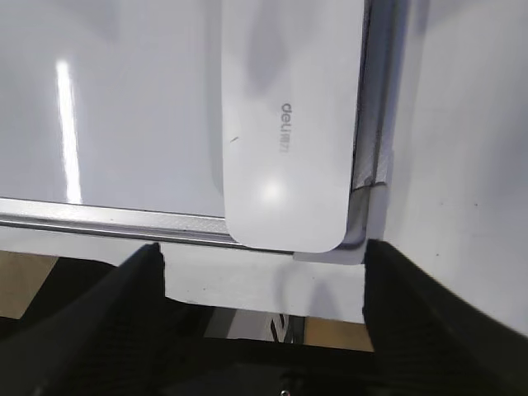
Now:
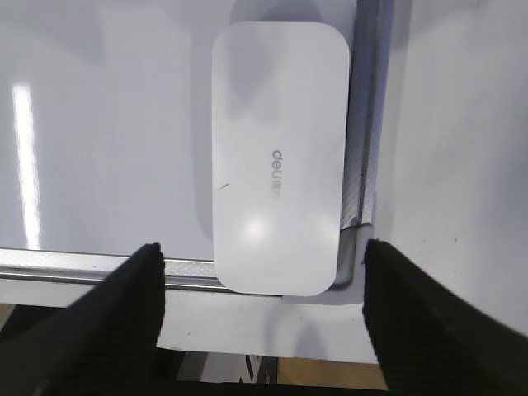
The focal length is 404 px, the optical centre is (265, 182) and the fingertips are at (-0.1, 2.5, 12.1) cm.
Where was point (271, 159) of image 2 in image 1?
[281, 112]
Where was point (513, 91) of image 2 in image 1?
out of view
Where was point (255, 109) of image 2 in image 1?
[264, 61]
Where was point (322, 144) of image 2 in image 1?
[333, 96]
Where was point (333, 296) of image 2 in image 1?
[345, 255]
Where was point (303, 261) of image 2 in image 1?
[312, 217]
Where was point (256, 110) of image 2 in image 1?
[265, 63]
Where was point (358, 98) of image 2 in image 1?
[375, 51]
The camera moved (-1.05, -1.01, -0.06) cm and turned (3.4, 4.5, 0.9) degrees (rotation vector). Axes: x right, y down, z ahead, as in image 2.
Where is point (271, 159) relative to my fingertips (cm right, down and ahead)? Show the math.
Match in image 1: (281, 112)
Lens distortion: small
Corrected for the turn = (281, 112) rotated by (-3.4, -4.5, -0.9) degrees = (248, 136)
Shift in x = 248 - 271 = -23 px
Pixels from centre = 248 - 265 = -17 px
Depth = (focal length * move right - pixels from centre * move ahead) / shift = (404 * (-1.05) - (-17) * (-0.06)) / (-23) = (-424.2 - 1.02) / (-23) = -425.22 / (-23) = 18.5 cm
Right of the camera = (x - centre x) * depth / focal length = (271 - 265) * 18.5 / 404 = 0.3 cm
Down from the camera = (y - centre y) * depth / focal length = (159 - 182) * 18.5 / 404 = -1.1 cm
Offset = (right, down, depth) - fingertips = (0.3, -1.1, 18.5) - (-0.1, 2.5, 12.1) = (0.4, -3.6, 6.4) cm
Is that point where the fingertips would close? no
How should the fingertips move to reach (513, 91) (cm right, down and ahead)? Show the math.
Match in image 1: out of view, so can't triangulate
Estimated depth ~ 21.4 cm
Right of the camera = (x - centre x) * depth / focal length = (513 - 265) * 21.4 / 404 = 13.1 cm
Down from the camera = (y - centre y) * depth / focal length = (91 - 182) * 21.4 / 404 = -4.8 cm
Offset = (right, down, depth) - fingertips = (13.1, -4.8, 21.4) - (-0.1, 2.5, 12.1) = (13.2, -7.3, 9.3) cm
Is that point where the fingertips would close? no
